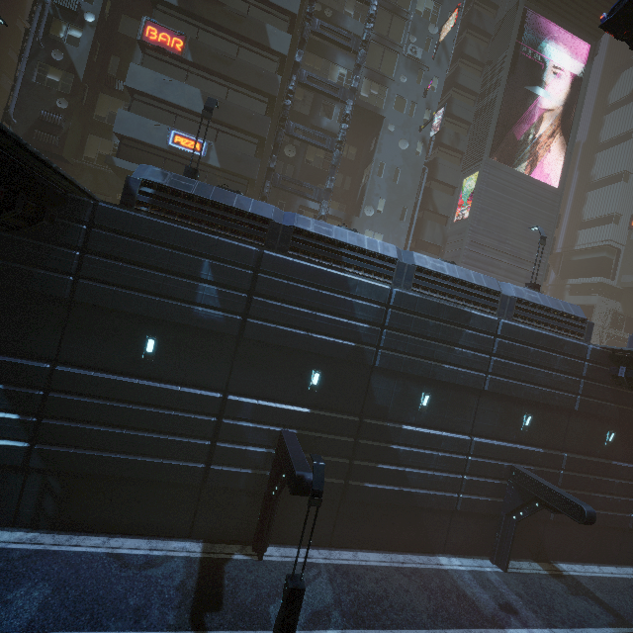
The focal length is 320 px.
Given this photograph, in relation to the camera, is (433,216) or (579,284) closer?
(433,216)

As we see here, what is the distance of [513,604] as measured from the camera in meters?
13.4

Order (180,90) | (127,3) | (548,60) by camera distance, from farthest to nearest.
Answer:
(548,60), (127,3), (180,90)

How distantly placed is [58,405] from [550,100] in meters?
82.8

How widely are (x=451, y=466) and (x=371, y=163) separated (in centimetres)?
2453

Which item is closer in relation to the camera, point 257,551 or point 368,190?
point 257,551

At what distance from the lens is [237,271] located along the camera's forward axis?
12.5 m

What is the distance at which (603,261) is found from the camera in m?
43.8

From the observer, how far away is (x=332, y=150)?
24.2m

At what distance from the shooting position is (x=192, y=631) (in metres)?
9.22

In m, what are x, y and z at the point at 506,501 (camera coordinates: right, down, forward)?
(9.50, 9.25, 15.79)

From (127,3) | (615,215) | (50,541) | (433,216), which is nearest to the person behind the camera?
(50,541)

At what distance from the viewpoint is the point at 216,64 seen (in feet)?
68.7

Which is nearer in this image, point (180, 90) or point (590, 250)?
point (180, 90)

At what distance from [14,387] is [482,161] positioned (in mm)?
34259

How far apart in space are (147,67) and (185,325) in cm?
1912

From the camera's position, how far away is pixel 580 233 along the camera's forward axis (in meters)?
47.2

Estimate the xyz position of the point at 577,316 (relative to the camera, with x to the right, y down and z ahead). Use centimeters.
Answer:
(1437, -3, 1745)

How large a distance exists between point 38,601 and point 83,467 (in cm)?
365

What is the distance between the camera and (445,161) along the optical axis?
30.4 meters

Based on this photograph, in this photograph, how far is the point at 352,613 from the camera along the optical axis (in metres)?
11.1

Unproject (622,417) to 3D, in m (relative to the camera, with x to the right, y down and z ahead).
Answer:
(17.26, 5.72, 17.84)

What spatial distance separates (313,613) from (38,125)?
29.6 m
